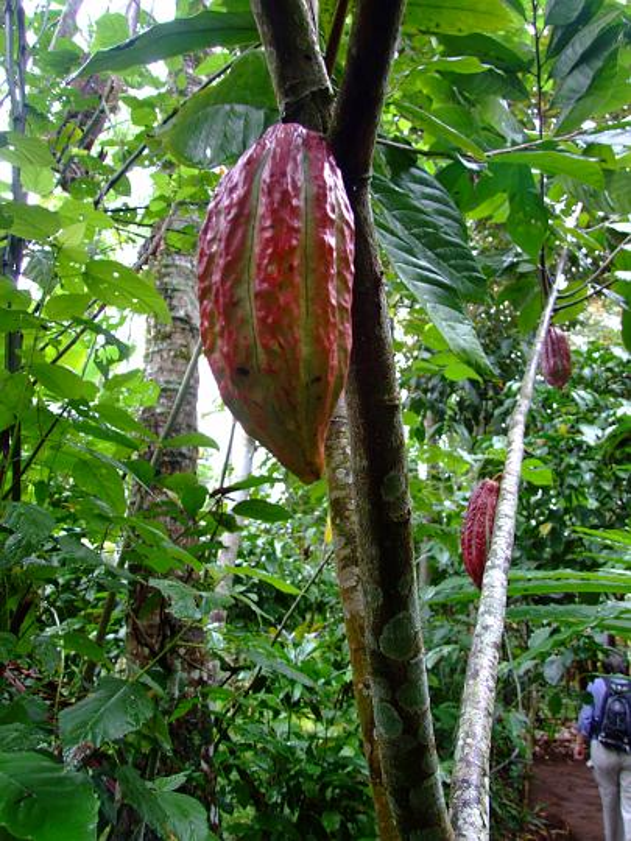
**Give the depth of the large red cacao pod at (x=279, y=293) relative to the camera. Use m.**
About 0.559 m.

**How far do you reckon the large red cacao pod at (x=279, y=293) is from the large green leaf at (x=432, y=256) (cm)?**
About 19.3 cm.

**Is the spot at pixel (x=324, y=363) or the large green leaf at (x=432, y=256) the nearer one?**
The spot at pixel (x=324, y=363).

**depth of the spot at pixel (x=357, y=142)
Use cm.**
About 55.7 cm.

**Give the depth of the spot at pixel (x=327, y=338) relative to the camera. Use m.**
About 0.551 m.

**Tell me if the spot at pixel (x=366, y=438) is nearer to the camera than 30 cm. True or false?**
False.

